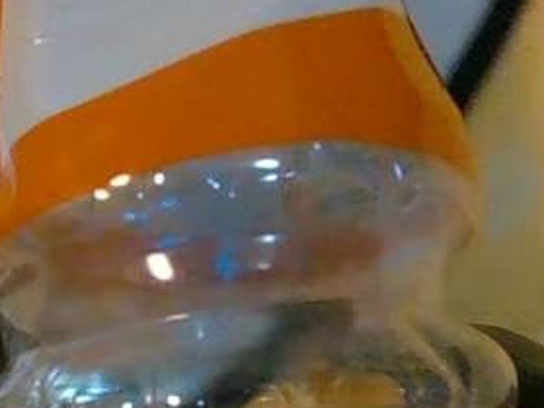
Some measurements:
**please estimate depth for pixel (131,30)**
Close to 3.0 inches.

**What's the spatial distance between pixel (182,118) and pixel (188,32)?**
It comes to 0.4 inches.

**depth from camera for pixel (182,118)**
Depth: 2.8 inches.

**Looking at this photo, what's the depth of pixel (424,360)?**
That's 2.9 inches.

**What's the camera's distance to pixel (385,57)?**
3.1 inches, roughly.

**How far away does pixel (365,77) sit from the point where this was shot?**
I'd say 3.0 inches.

